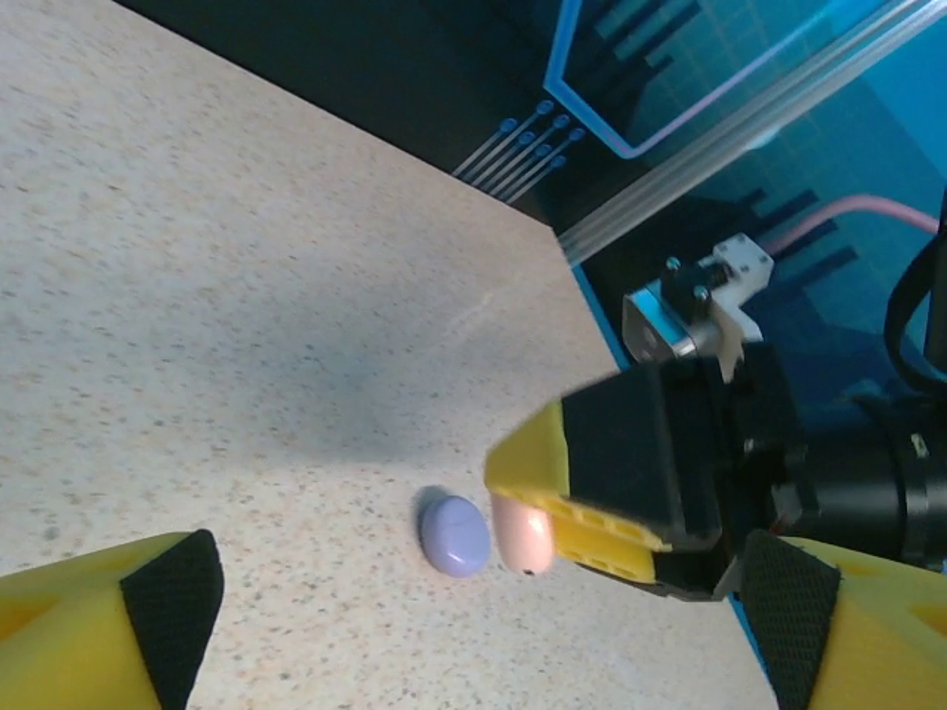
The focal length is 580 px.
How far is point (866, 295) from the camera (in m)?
0.660
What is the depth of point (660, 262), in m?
0.812
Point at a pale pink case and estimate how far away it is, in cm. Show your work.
Location: (521, 536)
Endpoints: (496, 535), (552, 530)
Size in the image = sqrt((552 - 496)**2 + (535 - 530)**2) = 56 px
Physical size ~ 2.0 cm
Depth = focal length * physical size / size in the image = 580 * 2.0 / 56 = 20.7 cm
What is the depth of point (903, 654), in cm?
6.2
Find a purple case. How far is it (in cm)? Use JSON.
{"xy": [453, 533], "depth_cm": 34.2}
